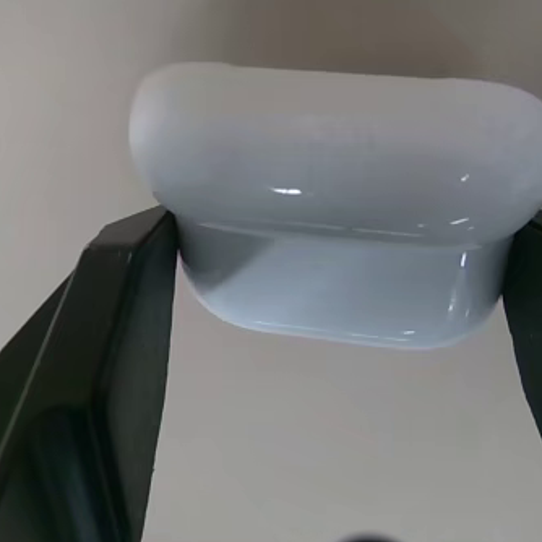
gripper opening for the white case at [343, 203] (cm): 4.9
